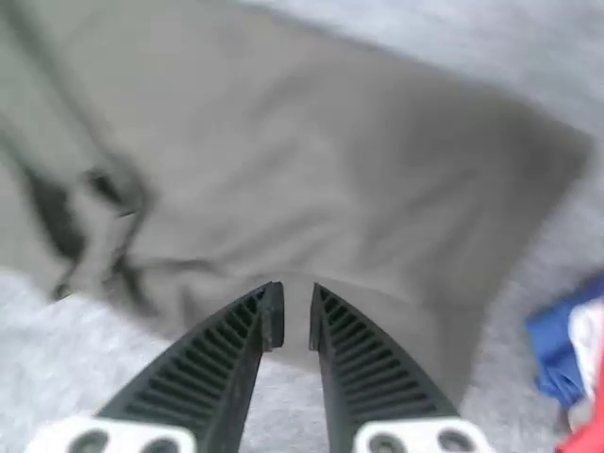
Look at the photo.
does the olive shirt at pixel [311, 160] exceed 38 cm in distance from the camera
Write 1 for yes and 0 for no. 0
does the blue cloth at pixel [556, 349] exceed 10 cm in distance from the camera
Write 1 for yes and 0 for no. 1
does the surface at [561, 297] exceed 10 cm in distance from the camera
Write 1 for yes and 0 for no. 1
